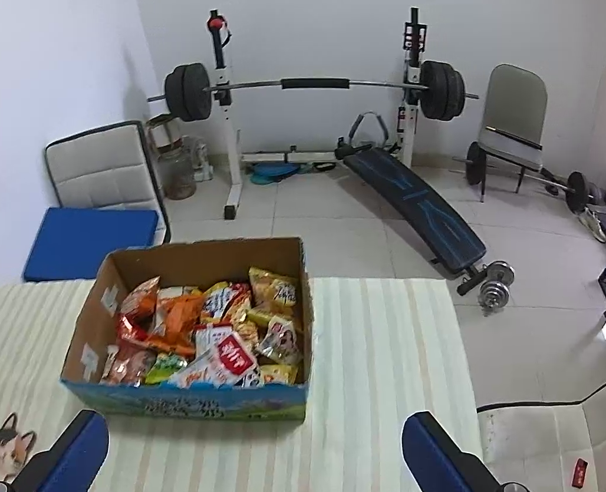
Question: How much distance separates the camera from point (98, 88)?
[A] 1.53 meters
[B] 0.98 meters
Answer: [A] 1.53 meters

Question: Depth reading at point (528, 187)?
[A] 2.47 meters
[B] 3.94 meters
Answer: [A] 2.47 meters

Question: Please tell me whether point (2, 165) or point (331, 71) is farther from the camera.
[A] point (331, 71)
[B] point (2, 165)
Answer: [A] point (331, 71)

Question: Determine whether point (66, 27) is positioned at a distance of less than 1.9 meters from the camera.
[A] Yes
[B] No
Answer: [A] Yes

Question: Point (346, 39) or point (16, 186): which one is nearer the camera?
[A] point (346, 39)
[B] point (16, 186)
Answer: [B] point (16, 186)

